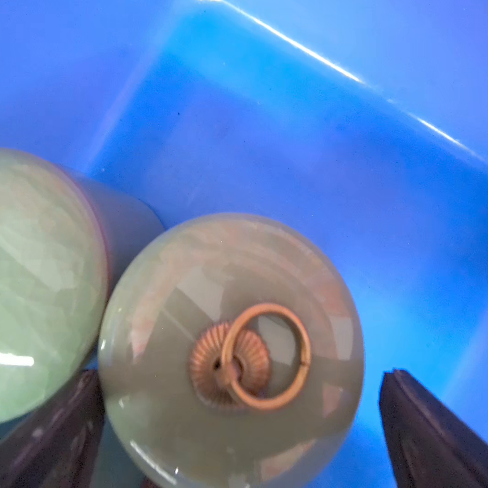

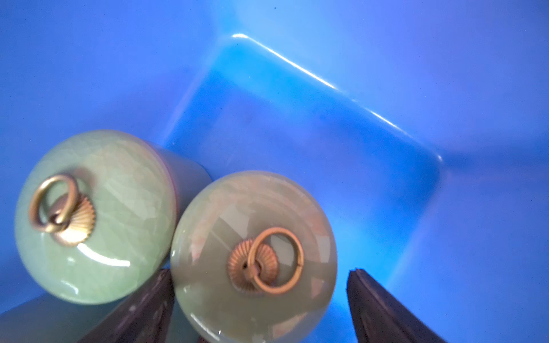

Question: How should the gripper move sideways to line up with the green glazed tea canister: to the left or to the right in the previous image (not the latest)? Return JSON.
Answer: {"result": "left"}

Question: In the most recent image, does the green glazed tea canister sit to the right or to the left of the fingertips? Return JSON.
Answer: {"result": "left"}

